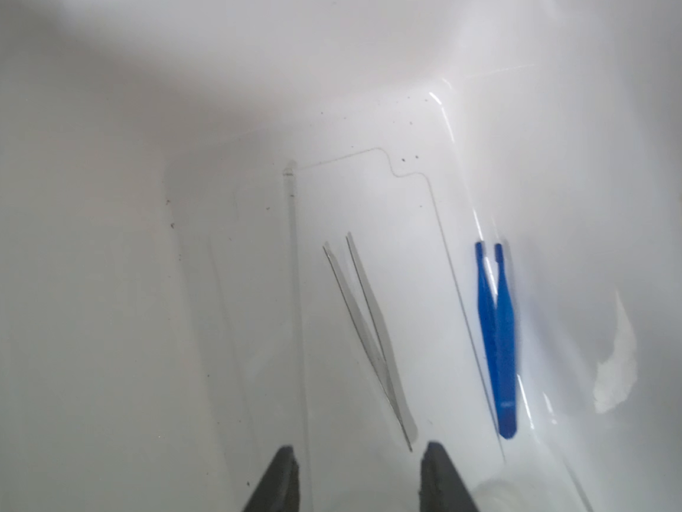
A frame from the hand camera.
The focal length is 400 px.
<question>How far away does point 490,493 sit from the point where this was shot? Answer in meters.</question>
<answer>Depth: 0.232 m.</answer>
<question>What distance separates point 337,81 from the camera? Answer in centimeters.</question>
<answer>Roughly 21.4 cm from the viewpoint.</answer>
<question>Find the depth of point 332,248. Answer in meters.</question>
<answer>It's roughly 0.238 m from the lens.</answer>
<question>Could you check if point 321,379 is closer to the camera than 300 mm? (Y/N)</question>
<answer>Y</answer>
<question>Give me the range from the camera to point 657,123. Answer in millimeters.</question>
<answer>The camera is 114 mm from point 657,123.</answer>
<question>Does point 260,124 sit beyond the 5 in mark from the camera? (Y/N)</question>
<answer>Y</answer>
